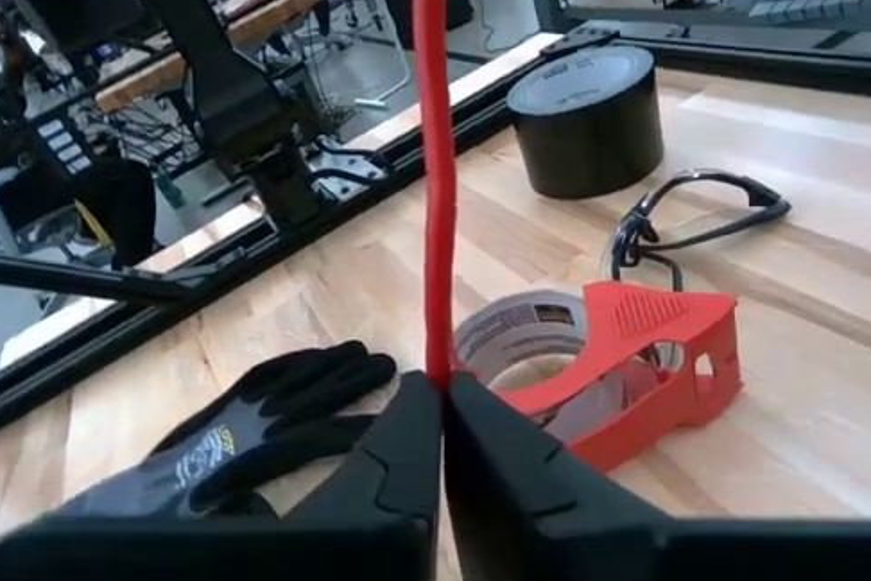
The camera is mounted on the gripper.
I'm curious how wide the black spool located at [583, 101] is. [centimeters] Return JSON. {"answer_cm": 9.9}
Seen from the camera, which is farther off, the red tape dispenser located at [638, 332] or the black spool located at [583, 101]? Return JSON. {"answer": "black spool"}
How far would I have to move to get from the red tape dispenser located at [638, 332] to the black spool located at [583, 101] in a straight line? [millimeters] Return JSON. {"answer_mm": 217}
